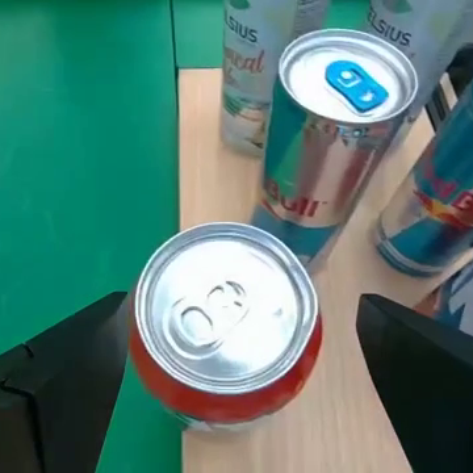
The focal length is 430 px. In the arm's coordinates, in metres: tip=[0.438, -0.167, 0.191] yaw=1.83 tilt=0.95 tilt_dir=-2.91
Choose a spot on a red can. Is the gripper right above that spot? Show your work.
Red can: at (225, 322)
Where the gripper would land: (237, 339)
Offset right in the picture ≈ -0.003 m
Offset up in the picture ≈ 0.005 m
Picture right, in the arm's axes = (cos(yaw), sin(yaw)) = (cos(1.83), sin(1.83)) = (-0.256, 0.967)
Picture up, in the arm's axes = (-sin(yaw), cos(yaw)) = (-0.967, -0.256)
Move = offset right · picture right + offset up · picture up = -0.003 · (-0.256, 0.967) + 0.005 · (-0.967, -0.256) = (-0.004, -0.004) m
Target = tip + move = (0.438, -0.167) + (-0.004, -0.004) = (0.434, -0.171) m
Distance to move = √((-0.004)² + (-0.004)²) = 0.006 m
Lined up (within 0.02 m)? 0.006 < 0.02, so yes
